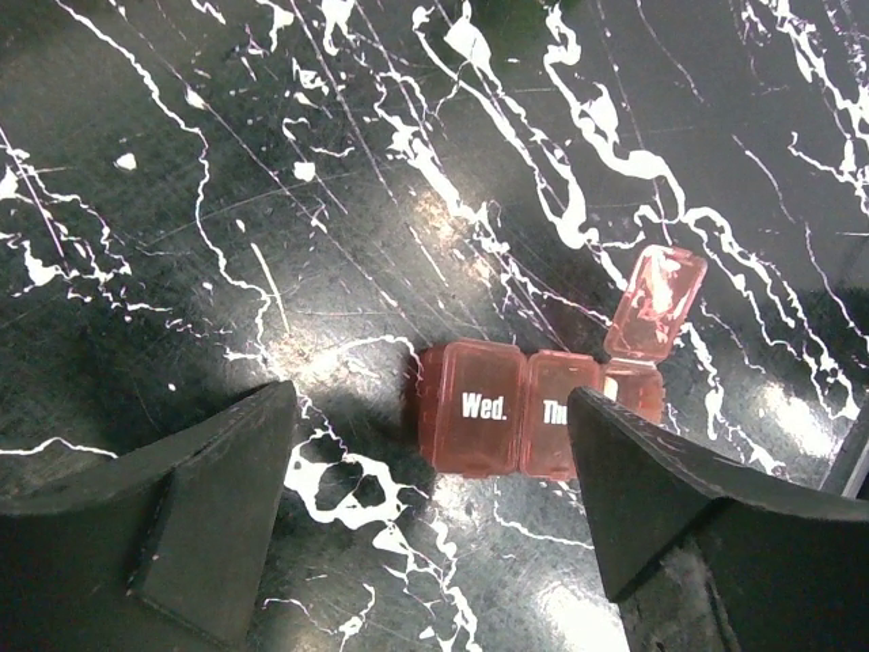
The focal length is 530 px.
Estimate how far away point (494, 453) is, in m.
0.157
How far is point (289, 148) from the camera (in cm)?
16.2
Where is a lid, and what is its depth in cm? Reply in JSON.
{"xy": [668, 275], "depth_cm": 17.2}
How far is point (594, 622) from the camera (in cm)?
19.3
